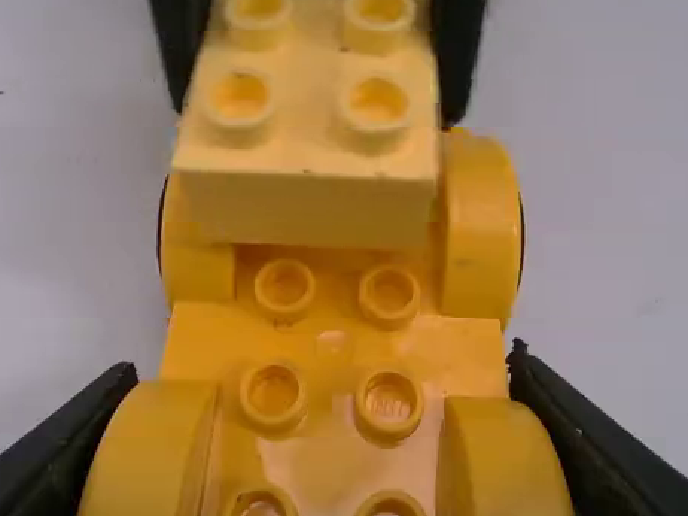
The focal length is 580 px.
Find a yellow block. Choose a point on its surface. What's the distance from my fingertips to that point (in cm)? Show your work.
Where the fingertips would meet: at (324, 391), depth: about 9.5 cm
Yellow block: at (306, 145), depth: about 7.4 cm
Ahead = object depth - fingertip depth = 7.4 - 9.5 = -2.1 cm
Right of the fingertips: about -0.2 cm
Down from the fingertips: about -3.9 cm
Straight-line distance = sqrt(ahead^2 + right^2 + down^2) = sqrt((-2.1)^2 + (-0.2)^2 + (-3.9)^2) = 4.4 cm
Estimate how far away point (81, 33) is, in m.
0.158
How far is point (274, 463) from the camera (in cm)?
7.8
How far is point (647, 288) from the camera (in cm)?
12.0
